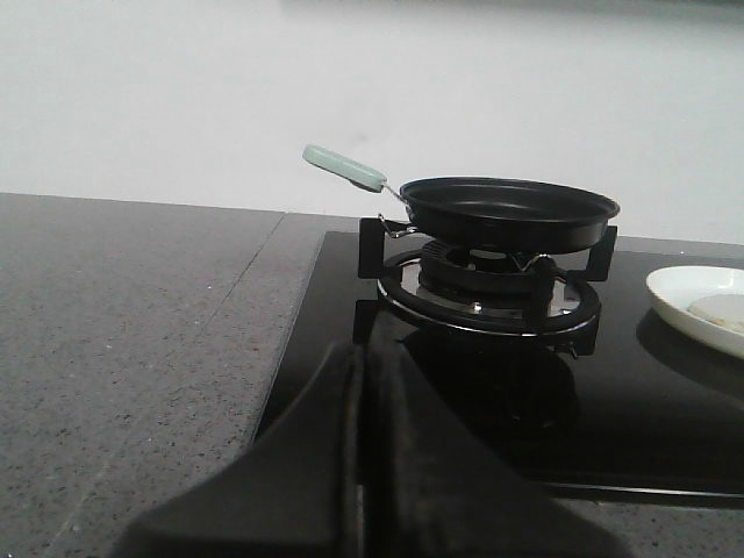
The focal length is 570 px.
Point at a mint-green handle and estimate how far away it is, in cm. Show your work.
Pixel: (357, 173)
Edge pixels: (303, 151), (385, 186)
Apparent span = √((385 − 303)² + (186 − 151)²) = 89 px
Actual span ≈ 6.0 cm
Depth = focal length × actual span / apparent span = 570 × 6.0 / 89 = 38.4 cm
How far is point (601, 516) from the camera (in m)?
0.239
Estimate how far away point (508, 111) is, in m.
0.704
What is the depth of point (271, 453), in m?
0.075
